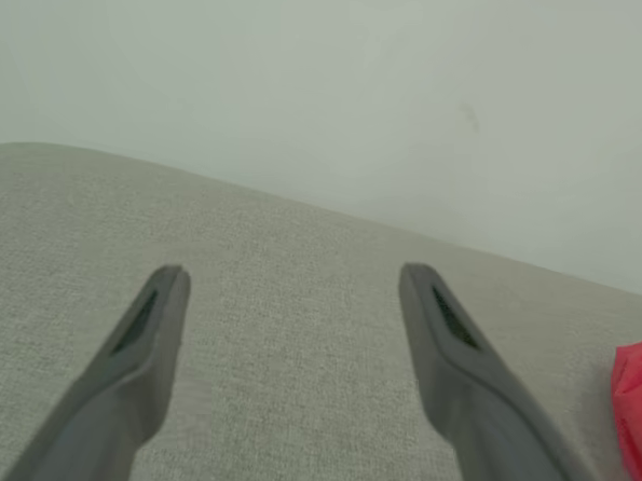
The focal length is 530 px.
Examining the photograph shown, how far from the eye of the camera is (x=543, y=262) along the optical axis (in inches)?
26.12

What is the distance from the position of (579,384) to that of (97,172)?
35.6 cm

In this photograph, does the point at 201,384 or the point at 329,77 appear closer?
the point at 201,384

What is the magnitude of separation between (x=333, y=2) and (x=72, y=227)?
0.34 m

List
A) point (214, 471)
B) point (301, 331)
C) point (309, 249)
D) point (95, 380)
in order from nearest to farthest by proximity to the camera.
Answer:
point (95, 380) → point (214, 471) → point (301, 331) → point (309, 249)

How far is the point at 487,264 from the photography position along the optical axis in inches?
16.45

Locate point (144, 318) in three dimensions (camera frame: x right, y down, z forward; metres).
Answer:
(-0.030, 0.013, 0.087)

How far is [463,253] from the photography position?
1.397 feet

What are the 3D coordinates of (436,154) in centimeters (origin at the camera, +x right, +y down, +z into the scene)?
(12.6, -9.6, 59.5)

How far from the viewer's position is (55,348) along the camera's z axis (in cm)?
23.8

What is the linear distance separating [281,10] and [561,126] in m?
0.32

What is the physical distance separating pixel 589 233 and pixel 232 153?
0.43 m

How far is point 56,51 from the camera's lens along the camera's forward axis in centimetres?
54.9

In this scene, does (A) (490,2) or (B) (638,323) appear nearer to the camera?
(B) (638,323)

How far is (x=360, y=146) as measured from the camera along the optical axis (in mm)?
590

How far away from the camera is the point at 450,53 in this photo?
1.766 ft

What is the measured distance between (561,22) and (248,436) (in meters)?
0.50

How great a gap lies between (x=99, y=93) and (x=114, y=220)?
0.30m

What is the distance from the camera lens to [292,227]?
39.1 cm

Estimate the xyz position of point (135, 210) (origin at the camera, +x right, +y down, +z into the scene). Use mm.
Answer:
(-130, -21, 358)

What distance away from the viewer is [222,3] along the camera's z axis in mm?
519

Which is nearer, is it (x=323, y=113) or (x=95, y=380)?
(x=95, y=380)

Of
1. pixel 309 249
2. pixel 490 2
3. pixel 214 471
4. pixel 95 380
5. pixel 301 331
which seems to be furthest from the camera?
pixel 490 2
